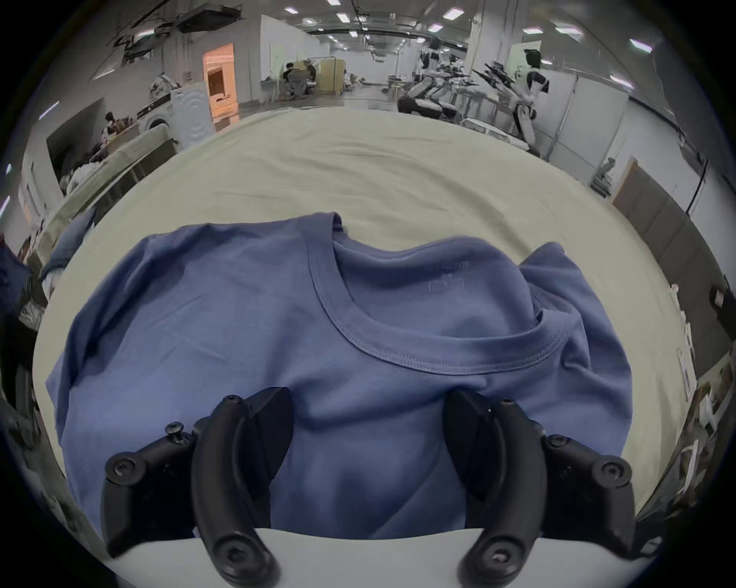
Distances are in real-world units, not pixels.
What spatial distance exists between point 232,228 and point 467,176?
1.002ft

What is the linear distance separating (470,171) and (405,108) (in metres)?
3.563

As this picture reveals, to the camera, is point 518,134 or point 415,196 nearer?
point 415,196

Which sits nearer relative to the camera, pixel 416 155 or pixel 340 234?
pixel 340 234

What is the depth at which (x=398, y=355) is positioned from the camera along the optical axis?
0.363 ft

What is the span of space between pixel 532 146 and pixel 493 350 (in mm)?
2932

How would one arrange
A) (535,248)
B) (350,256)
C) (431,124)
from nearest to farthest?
(350,256) < (535,248) < (431,124)

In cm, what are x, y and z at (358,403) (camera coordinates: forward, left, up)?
(9.9, 0.5, -5.3)

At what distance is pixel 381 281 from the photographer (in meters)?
0.139

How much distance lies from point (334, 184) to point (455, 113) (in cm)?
509.0

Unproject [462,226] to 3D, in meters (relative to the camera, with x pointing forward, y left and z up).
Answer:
(0.184, -0.088, 0.064)

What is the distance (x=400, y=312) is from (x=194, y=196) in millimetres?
279

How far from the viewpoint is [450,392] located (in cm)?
10.3

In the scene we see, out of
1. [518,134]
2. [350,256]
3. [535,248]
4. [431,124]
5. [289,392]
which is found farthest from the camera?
[518,134]

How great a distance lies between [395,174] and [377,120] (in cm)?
40.0

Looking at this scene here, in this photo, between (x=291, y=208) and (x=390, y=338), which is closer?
(x=390, y=338)

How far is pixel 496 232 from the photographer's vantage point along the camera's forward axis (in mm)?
187

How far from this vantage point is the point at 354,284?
14.2 cm

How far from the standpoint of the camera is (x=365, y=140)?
0.319 meters

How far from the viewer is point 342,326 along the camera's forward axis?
0.398 ft

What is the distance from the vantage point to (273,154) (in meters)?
0.265

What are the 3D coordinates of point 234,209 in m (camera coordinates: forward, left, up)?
(0.178, 0.132, 0.084)

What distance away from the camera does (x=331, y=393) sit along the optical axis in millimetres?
103
